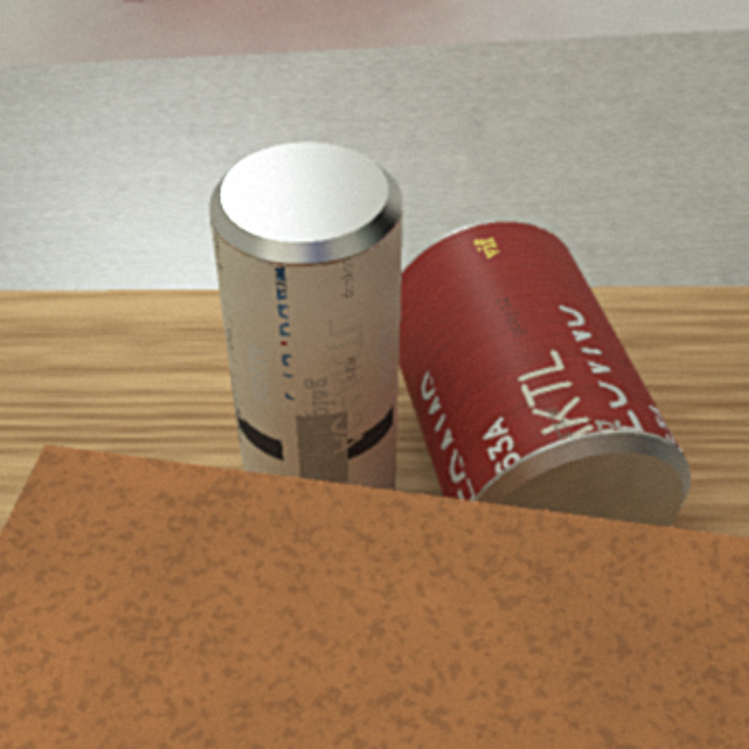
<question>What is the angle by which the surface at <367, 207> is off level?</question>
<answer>1°</answer>
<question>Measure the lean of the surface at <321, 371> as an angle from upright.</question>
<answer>0°</answer>
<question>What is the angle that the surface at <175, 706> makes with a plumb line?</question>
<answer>90°</answer>
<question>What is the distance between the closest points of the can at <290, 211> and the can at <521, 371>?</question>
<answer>0.8 centimetres</answer>
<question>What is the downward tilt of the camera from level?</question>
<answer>46°</answer>
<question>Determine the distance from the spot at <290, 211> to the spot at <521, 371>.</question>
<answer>9.1 centimetres</answer>
